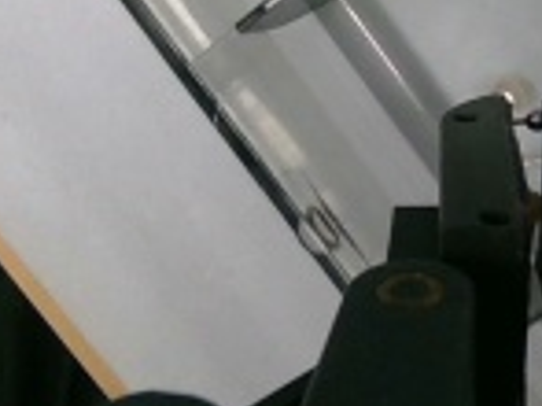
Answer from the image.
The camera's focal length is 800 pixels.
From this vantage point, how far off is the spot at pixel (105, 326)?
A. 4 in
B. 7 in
B
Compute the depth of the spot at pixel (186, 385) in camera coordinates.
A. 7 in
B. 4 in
A
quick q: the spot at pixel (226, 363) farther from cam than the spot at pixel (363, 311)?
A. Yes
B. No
A
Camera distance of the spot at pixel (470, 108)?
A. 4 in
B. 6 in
A
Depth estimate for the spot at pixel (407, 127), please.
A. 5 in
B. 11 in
A
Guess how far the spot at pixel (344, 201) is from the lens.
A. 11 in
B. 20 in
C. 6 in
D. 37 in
C
